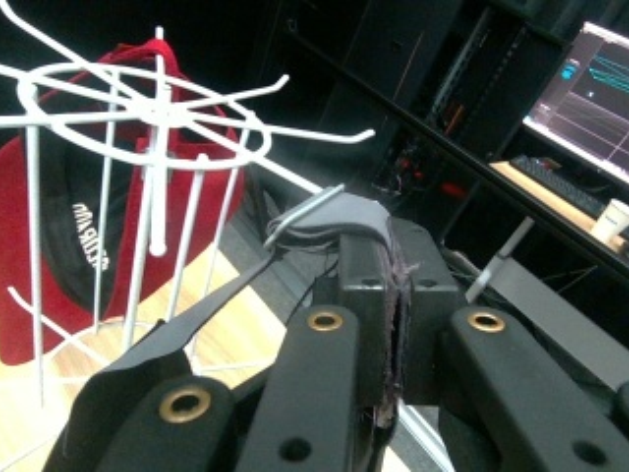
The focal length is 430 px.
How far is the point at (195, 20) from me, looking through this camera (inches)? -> around 49.6 inches
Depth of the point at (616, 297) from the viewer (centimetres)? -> around 156.6 centimetres
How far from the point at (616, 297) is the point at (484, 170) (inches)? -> around 39.6 inches
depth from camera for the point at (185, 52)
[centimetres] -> around 130.7 centimetres
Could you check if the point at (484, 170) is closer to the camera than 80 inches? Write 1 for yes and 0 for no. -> 1
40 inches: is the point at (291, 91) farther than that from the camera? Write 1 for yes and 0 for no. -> 1
